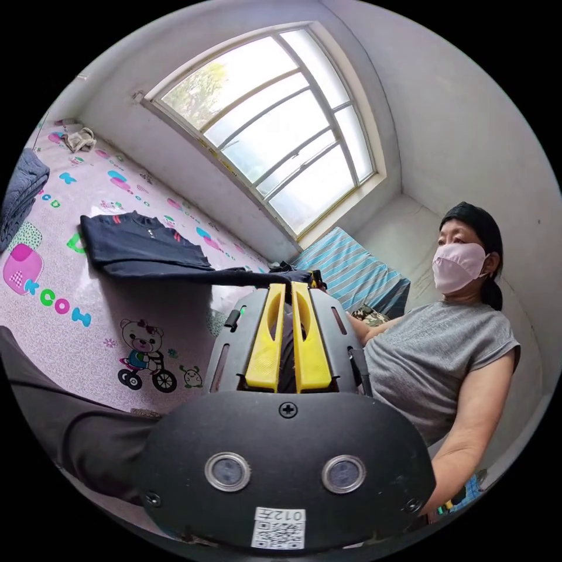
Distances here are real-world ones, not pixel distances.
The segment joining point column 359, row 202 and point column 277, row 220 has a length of 1.30 meters.
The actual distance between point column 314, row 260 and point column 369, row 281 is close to 0.71 meters.
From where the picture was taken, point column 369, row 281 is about 1.50 meters away.
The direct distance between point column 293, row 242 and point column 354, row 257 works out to 0.75 meters.
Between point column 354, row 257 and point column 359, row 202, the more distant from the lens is point column 359, row 202.
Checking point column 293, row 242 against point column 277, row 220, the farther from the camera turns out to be point column 293, row 242.
